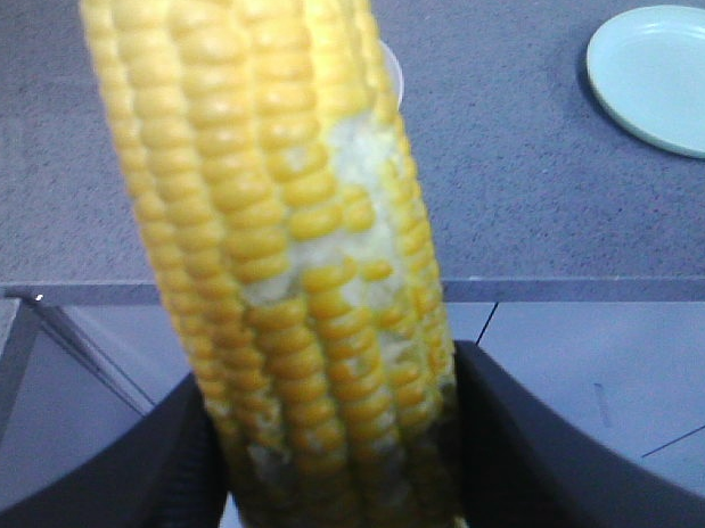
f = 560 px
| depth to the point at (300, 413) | 85 mm |
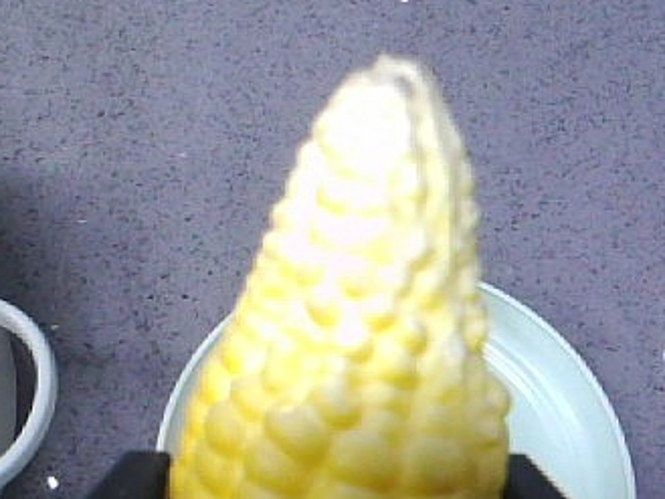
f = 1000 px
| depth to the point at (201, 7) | 532 mm |
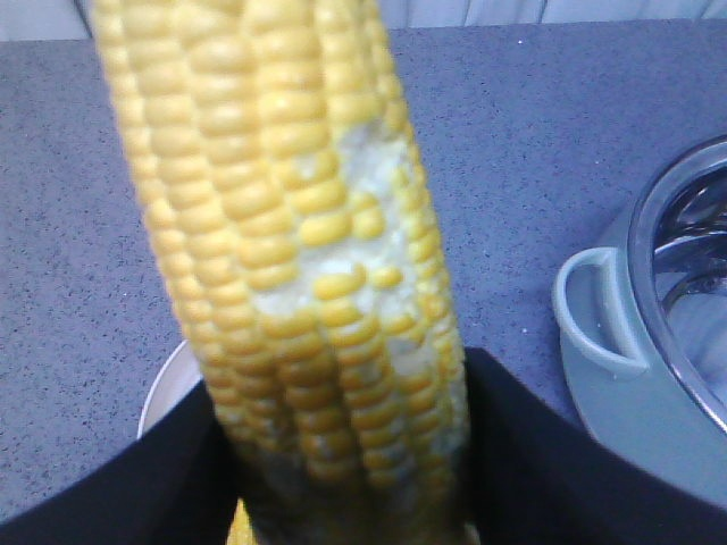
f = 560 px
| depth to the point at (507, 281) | 442 mm |
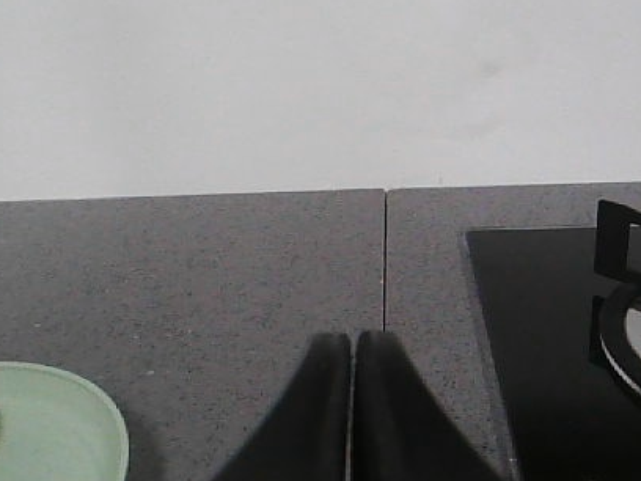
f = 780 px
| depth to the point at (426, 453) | 83 mm |
